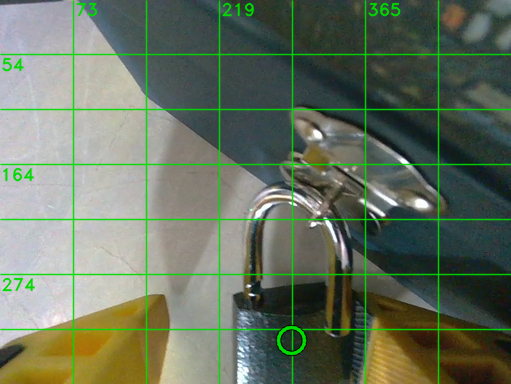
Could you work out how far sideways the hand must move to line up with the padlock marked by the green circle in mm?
Right 8 mm.

